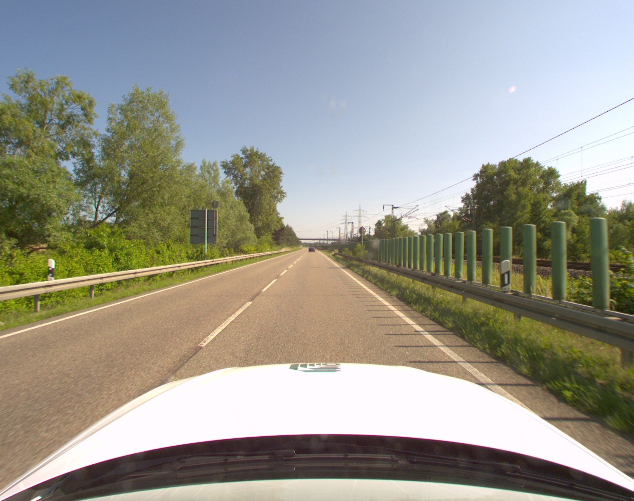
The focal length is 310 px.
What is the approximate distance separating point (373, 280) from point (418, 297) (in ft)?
15.6

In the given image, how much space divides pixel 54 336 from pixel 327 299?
616cm

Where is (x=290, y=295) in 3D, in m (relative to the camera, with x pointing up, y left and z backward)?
(-1.39, 0.83, -9.76)

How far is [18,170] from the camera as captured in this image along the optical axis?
1404cm

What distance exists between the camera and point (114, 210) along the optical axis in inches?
756

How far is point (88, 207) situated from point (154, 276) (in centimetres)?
744

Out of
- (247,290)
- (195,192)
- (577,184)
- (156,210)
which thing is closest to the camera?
(247,290)

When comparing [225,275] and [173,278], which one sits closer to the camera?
[173,278]

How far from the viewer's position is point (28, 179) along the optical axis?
13524 mm

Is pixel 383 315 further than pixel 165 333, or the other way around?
pixel 383 315

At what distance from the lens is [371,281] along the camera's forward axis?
1355 cm

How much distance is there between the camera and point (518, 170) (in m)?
76.3

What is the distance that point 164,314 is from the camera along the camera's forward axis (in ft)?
23.4

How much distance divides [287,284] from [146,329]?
707 centimetres

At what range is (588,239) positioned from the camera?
4.28 meters

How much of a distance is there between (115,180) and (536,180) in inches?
3194

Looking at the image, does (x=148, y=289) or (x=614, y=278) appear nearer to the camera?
(x=614, y=278)

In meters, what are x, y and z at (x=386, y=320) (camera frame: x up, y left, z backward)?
(-1.40, -1.41, -6.41)

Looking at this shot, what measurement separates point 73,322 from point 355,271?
14.3 metres

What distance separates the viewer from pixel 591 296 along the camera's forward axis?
4237 mm

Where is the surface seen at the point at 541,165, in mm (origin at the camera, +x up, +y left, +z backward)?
(19904, -52939, -74679)

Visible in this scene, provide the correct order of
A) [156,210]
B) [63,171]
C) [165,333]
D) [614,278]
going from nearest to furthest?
[165,333] < [614,278] < [63,171] < [156,210]

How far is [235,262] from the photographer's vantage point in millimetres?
29191
